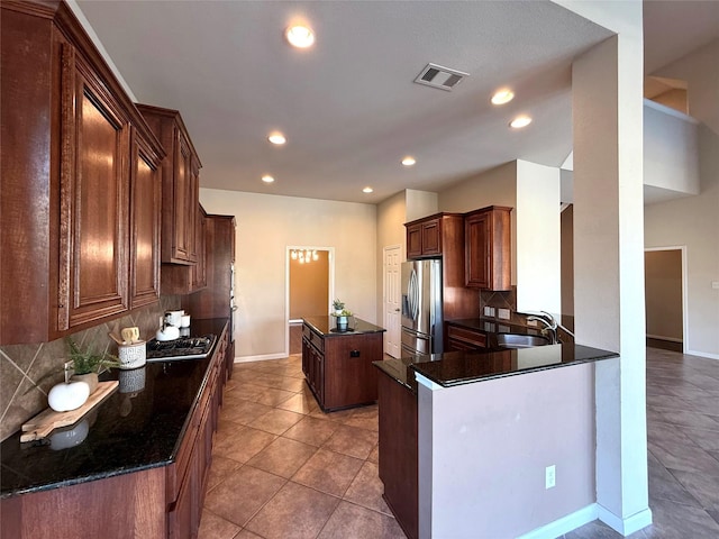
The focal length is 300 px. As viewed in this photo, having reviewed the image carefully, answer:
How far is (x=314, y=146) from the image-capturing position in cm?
329

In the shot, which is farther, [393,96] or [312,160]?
[312,160]

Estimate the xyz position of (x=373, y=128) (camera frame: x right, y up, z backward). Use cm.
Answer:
(14, 136, -287)

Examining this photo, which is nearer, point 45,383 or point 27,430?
point 27,430

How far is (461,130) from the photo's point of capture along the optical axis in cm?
292

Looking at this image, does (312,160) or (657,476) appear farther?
(312,160)

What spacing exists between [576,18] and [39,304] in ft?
8.75

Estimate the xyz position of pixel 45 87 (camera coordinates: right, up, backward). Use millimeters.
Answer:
(-881, 512, -836)

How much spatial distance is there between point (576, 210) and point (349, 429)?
264 cm

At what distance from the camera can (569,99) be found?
242 cm

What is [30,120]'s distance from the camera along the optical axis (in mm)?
825

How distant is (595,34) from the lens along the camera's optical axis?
5.68 ft

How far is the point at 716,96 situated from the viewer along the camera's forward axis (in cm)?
455

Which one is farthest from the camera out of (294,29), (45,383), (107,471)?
(294,29)

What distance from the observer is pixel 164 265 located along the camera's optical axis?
7.61 ft

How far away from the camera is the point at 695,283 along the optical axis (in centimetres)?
513

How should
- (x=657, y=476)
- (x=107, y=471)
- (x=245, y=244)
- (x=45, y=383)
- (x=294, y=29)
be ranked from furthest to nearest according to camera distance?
(x=245, y=244) > (x=657, y=476) > (x=294, y=29) > (x=45, y=383) > (x=107, y=471)

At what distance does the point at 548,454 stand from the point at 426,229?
317 cm

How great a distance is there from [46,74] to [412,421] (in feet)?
6.43

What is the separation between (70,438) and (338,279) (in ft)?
15.7

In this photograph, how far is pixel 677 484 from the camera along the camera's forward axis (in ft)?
6.97

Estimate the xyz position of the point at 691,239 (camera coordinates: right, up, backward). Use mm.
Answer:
(5697, 511, -5113)

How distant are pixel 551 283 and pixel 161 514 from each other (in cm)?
437
